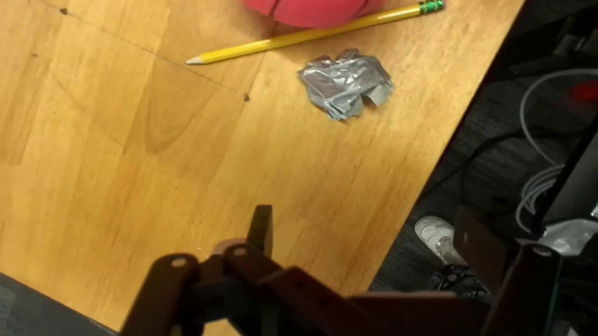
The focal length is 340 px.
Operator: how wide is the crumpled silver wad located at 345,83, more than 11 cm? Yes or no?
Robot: no
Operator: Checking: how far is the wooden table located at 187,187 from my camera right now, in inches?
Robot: 10.7
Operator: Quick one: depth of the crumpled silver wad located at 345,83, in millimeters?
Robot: 224
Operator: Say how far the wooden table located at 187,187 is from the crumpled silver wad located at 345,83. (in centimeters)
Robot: 14.7
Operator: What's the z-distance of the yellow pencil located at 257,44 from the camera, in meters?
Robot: 0.245
